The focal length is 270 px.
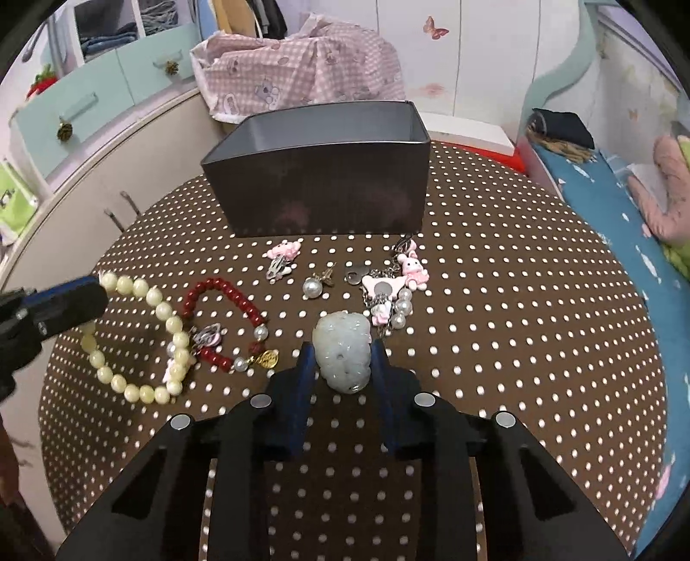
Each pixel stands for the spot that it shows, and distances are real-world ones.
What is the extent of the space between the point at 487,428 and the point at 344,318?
0.084m

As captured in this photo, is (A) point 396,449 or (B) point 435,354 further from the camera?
(B) point 435,354

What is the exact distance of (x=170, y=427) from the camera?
61mm

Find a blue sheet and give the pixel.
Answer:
(603, 193)

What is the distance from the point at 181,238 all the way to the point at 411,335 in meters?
0.209

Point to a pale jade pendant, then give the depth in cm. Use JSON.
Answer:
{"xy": [342, 350], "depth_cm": 11.8}

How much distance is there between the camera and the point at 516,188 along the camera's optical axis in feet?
0.666

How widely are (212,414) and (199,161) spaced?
916 mm

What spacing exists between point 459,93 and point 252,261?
1452 millimetres

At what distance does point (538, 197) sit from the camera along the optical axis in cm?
19.4

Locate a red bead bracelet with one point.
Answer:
[224, 310]

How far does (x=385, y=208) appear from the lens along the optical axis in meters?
0.161

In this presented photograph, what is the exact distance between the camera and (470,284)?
0.149 metres

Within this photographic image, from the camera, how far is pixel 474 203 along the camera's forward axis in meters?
0.193

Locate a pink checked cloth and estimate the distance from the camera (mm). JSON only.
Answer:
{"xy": [302, 65], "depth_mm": 520}

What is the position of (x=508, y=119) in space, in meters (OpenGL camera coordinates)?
(0.901, 0.899, -1.001)

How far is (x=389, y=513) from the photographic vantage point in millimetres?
85

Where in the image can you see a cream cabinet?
(108, 172)

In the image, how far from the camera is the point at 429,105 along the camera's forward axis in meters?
1.114

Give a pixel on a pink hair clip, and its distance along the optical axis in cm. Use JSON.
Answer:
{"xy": [282, 255], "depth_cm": 17.1}

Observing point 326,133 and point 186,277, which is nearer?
point 186,277

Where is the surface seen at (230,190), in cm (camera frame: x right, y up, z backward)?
(-7.3, 6.5, -15.9)

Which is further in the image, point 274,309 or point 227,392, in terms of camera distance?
point 274,309
